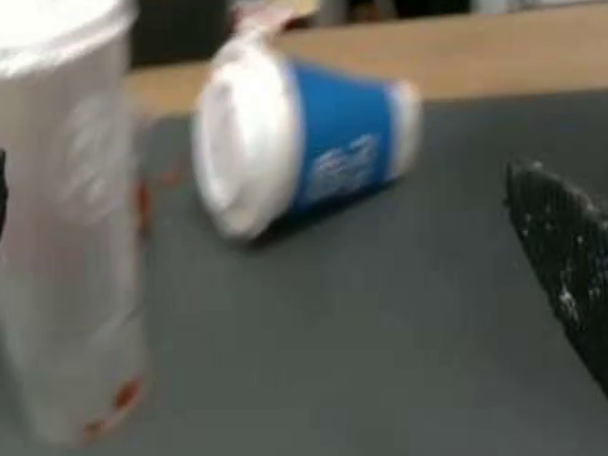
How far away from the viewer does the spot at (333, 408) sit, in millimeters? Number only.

261

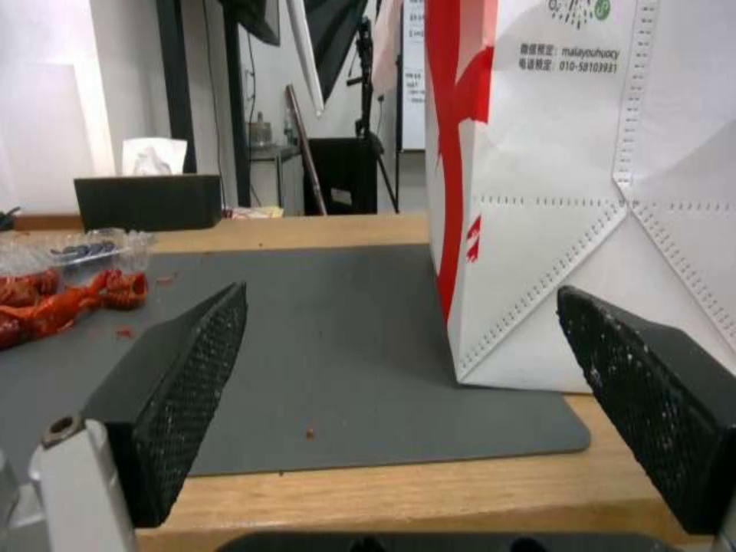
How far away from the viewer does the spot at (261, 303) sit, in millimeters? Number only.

390

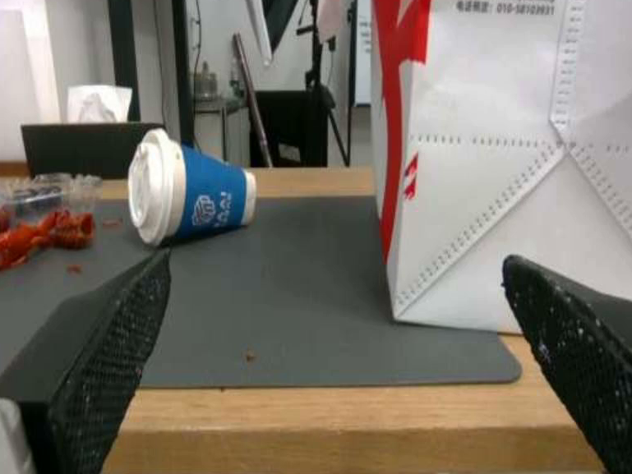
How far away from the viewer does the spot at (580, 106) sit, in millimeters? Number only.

241

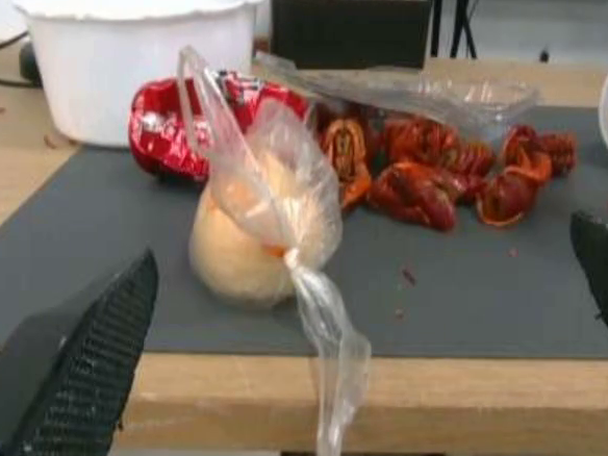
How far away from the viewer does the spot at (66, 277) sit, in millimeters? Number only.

292

